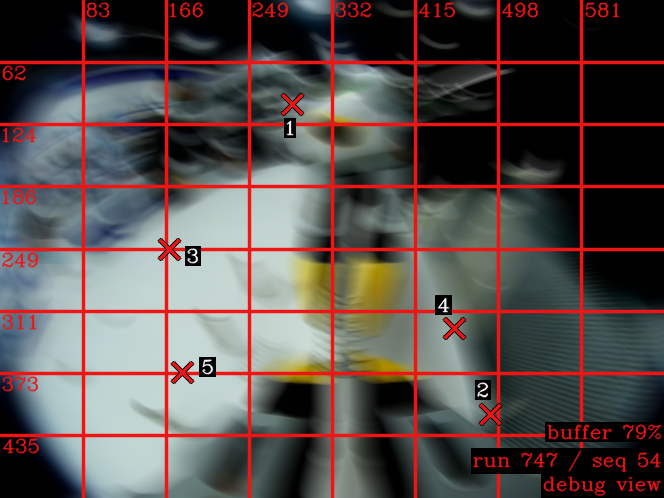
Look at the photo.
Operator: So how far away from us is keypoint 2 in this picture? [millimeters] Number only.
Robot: 134
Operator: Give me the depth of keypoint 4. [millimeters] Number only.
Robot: 212
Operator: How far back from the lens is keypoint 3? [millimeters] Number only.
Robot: 482
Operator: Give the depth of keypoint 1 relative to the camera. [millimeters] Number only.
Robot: 2345
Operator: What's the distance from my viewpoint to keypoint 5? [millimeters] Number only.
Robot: 187
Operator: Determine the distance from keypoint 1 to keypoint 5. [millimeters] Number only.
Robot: 3036
